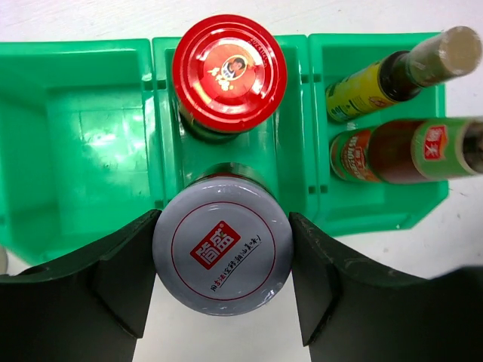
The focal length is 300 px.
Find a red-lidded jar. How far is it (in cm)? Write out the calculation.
Position in the image: (229, 62)
Edge pixels: (217, 16), (241, 132)
Size in the image = sqrt((241 - 217)**2 + (132 - 16)**2) = 118 px
Physical size ~ 6.6 cm
Depth = focal length * physical size / size in the image = 300 * 6.6 / 118 = 16.8 cm
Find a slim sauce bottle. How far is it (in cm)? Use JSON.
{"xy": [450, 54], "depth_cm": 16.5}
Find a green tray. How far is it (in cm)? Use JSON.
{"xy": [98, 152], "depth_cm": 28.8}
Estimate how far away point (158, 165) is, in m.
0.222
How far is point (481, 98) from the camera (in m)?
0.341
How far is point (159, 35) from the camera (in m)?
0.290
